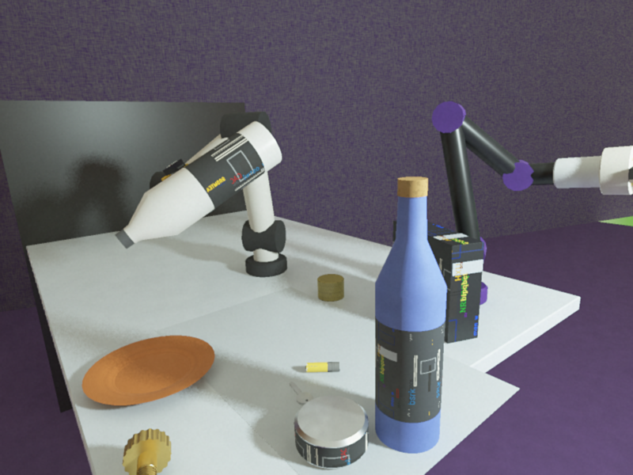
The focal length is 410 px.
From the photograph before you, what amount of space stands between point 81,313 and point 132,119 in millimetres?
943

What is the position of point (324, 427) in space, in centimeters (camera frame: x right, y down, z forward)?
(0.8, 20.9, 45.1)

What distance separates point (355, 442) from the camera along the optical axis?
0.435 m

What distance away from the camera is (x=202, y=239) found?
4.653ft

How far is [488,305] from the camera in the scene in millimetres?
821

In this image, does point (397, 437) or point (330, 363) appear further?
point (330, 363)

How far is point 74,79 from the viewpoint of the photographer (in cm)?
240.3

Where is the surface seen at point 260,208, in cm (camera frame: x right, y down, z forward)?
(-13.4, -6.9, 98.3)

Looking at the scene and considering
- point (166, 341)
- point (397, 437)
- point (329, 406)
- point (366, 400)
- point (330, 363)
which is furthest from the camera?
point (166, 341)

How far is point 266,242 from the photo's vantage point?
3.312 ft

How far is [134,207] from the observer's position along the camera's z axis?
1611 millimetres

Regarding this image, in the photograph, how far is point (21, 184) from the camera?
4.527 feet

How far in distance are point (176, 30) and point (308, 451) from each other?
271.3cm

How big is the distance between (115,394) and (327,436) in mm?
314

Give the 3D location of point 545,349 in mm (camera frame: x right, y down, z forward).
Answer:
(1063, 519, 1895)

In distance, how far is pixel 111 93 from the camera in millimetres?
2482

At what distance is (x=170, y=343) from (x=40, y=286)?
55.7 centimetres

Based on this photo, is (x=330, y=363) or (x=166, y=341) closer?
(x=330, y=363)

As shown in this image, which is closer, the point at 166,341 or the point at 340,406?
the point at 340,406

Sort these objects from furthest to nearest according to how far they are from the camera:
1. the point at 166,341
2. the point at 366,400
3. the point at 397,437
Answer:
1. the point at 166,341
2. the point at 366,400
3. the point at 397,437

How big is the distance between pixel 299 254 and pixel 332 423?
767 millimetres

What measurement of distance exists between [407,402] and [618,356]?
1.889m

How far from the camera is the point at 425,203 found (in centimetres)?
41.3
